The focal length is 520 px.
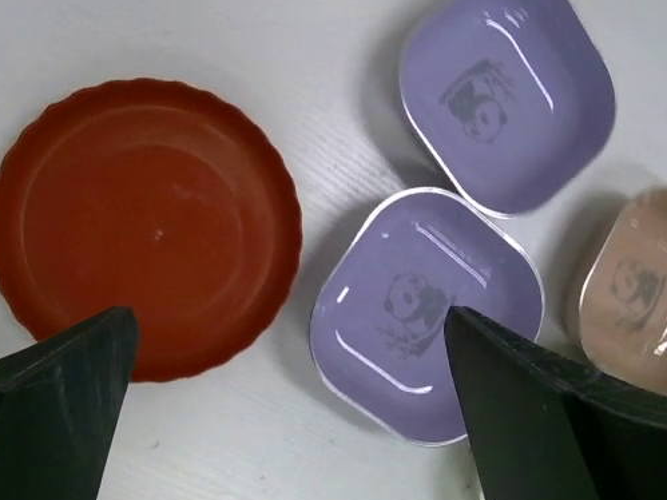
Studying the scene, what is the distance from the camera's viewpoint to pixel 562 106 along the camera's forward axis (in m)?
0.382

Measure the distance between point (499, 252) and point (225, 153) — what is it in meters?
0.189

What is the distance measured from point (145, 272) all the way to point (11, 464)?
22.9 centimetres

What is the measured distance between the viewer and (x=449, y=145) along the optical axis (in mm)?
364

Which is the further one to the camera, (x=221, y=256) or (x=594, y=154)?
(x=594, y=154)

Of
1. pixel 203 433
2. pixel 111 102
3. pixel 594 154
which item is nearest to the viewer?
pixel 111 102

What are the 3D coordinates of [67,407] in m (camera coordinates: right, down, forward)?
(-0.056, 0.033, 0.106)

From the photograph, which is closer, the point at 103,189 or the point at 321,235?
the point at 103,189

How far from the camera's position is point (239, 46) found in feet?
1.053

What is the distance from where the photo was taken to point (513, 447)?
10.6 centimetres

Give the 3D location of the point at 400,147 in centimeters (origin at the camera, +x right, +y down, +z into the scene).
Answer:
(4.4, -6.8, 35.4)

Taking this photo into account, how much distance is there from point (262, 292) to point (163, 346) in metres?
0.068

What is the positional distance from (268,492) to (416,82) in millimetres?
287

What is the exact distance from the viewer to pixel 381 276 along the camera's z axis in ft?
1.152

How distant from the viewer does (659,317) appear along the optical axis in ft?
1.384

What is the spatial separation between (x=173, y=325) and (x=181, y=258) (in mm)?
41

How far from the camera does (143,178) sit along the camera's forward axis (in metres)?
0.304

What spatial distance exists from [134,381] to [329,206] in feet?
0.523

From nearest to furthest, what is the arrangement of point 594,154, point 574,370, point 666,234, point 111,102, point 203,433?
point 574,370, point 111,102, point 203,433, point 594,154, point 666,234

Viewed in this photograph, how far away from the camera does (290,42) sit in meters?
0.331

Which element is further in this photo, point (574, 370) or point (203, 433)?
point (203, 433)

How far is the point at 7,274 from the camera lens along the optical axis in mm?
275

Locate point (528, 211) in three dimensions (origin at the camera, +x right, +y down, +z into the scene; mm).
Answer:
(127, -25, 346)
